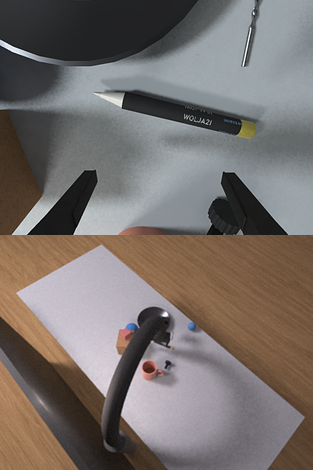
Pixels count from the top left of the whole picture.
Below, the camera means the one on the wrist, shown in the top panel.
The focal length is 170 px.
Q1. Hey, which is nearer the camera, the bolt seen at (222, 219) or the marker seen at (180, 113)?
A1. The marker.

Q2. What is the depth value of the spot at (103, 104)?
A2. Approx. 13.5 centimeters.

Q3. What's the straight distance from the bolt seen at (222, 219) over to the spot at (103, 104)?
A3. Approx. 13.6 centimeters.

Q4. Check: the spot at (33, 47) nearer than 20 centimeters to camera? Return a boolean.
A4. True

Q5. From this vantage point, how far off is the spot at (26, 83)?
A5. Approx. 12.9 centimeters.

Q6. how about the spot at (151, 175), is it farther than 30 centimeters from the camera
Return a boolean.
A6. False

